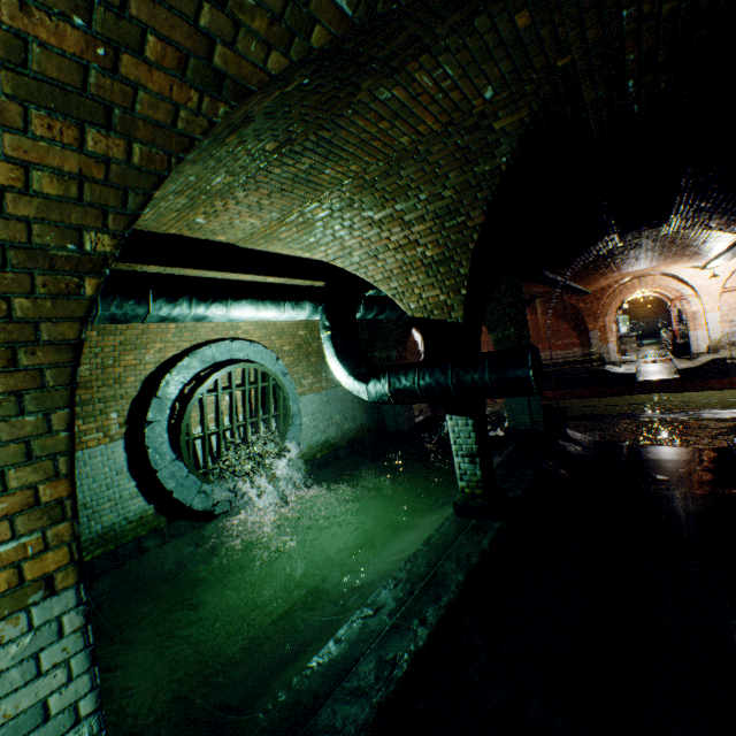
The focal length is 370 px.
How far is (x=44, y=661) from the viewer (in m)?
1.45

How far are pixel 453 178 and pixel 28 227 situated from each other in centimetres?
346

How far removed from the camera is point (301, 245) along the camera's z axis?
5.00 metres

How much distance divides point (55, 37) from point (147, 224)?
9.36 ft

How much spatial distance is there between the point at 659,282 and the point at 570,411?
7972 mm

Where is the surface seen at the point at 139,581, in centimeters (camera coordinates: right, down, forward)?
(-345, 322, 556)

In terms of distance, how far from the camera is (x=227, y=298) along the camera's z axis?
496cm

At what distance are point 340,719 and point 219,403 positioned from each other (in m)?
5.38

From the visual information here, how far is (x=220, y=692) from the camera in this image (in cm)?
346

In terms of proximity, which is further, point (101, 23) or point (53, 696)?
point (53, 696)

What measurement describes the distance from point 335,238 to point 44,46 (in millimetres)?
3722

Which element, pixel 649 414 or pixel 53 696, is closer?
pixel 53 696

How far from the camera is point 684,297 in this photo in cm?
1853

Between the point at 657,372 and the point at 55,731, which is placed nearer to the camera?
the point at 55,731

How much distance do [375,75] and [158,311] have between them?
11.1 feet

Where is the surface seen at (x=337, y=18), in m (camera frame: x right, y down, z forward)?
(-0.14, -1.58, 1.67)

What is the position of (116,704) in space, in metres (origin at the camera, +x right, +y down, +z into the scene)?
(-2.53, 3.39, 3.71)

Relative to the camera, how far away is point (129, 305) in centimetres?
404

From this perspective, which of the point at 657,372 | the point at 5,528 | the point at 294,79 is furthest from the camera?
the point at 657,372

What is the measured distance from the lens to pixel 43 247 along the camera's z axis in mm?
1396

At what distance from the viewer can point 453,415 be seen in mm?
5414

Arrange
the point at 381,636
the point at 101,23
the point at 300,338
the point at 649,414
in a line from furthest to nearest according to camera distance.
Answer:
the point at 649,414 > the point at 300,338 > the point at 381,636 > the point at 101,23

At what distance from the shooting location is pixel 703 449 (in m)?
7.69
